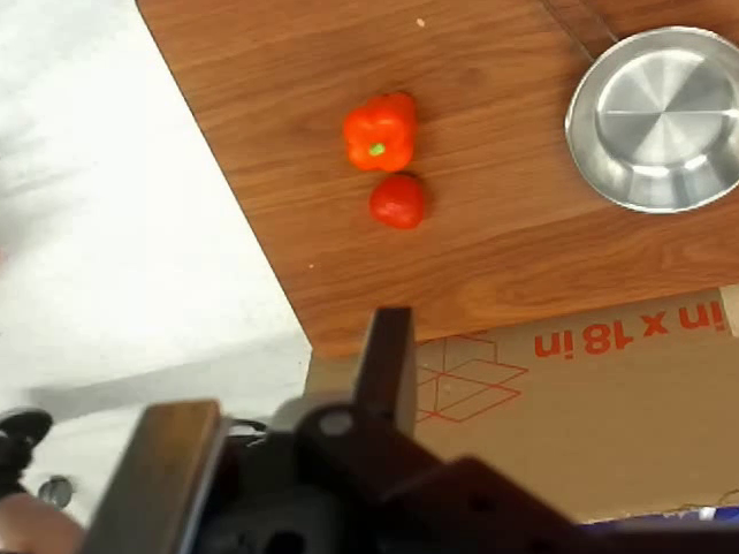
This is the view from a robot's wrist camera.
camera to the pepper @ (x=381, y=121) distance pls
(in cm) 54.7 centimeters
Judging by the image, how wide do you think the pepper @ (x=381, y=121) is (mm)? 47 millimeters
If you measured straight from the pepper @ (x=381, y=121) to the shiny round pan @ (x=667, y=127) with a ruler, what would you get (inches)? 7.8 inches
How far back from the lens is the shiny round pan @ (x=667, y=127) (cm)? 58.9 centimeters
